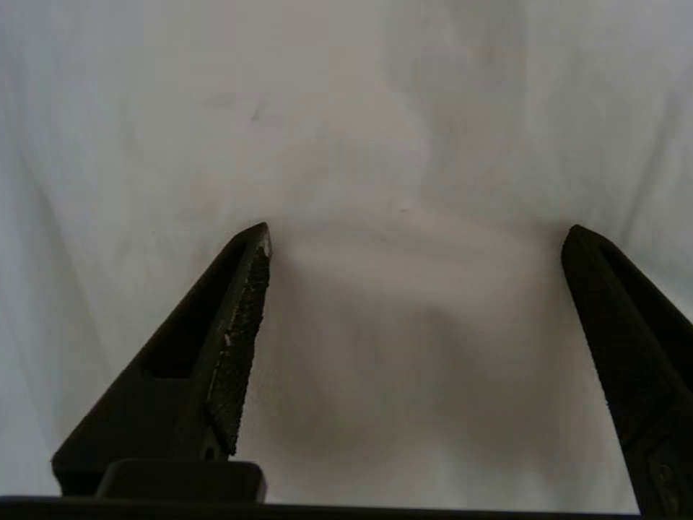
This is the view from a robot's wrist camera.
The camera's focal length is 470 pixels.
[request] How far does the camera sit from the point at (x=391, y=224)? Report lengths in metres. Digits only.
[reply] 0.133
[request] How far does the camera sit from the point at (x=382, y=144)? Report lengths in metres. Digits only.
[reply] 0.133
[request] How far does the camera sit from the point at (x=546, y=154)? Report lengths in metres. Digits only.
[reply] 0.133
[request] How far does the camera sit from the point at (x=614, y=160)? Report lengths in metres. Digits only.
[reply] 0.132
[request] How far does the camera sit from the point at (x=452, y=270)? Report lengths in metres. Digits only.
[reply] 0.136
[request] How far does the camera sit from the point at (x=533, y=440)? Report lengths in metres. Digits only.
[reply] 0.146
